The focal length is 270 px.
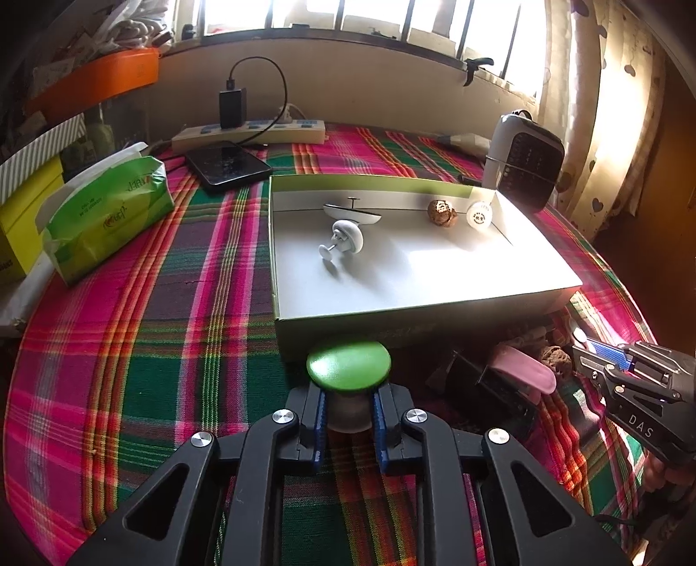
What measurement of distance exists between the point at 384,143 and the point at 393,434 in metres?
0.47

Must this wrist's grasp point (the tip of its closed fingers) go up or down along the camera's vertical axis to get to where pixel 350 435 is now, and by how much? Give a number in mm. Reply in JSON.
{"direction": "down", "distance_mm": 30}

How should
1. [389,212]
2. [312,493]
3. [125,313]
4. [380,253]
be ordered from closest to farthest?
[312,493] → [125,313] → [380,253] → [389,212]

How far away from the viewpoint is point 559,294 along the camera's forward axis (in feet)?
0.52

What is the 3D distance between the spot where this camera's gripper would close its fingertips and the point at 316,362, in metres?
0.03

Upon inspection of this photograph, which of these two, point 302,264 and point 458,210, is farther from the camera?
point 458,210

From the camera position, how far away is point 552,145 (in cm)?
23.5

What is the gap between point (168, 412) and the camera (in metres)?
0.10

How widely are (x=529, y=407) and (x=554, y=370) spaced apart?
3.7 centimetres

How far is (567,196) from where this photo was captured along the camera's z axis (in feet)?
1.30

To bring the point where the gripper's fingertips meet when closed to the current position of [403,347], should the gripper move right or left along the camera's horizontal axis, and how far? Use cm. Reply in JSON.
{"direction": "right", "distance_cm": 3.1}

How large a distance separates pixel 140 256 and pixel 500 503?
9.99 inches

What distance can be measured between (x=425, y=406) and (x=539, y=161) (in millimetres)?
346

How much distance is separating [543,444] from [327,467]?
0.425 feet

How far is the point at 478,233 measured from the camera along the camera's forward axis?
24.5 cm

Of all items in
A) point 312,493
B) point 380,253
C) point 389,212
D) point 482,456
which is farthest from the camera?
point 389,212

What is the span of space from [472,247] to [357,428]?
0.19 m

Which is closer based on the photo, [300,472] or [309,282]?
[300,472]

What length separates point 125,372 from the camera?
10.9cm

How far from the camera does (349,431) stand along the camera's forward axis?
9.9cm

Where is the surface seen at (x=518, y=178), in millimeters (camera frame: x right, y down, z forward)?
(227, -157, 279)

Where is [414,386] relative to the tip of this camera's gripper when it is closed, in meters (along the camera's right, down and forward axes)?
(0.036, 0.013, 0.003)

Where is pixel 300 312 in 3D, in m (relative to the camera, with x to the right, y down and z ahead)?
(-0.027, 0.009, 0.152)

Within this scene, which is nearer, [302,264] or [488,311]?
[488,311]

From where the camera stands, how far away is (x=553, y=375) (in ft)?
0.39

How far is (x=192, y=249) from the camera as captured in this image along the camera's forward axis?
0.18 metres

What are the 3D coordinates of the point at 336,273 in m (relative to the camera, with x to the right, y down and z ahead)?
(-0.007, -0.015, 0.179)
